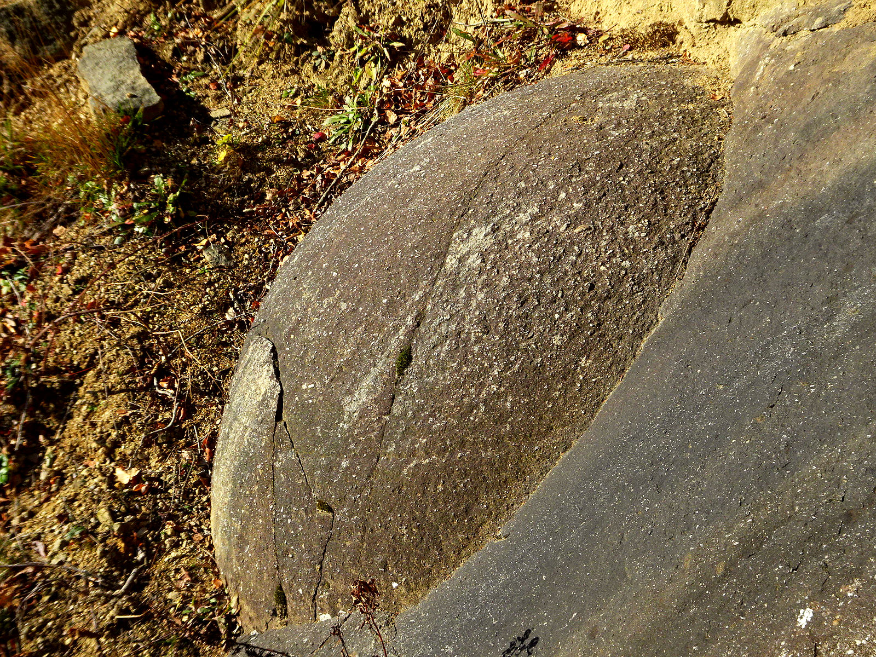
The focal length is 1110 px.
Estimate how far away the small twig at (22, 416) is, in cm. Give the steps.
Opposite edges: (29, 389), (16, 451)
Real size: about 12.7 cm
Size in pixels = sqrt((29 - 16)^2 + (451 - 389)^2) = 63 px
Depth = focal length * real size / size in pixels = 1110 * 12.7 / 63 = 223.8 cm
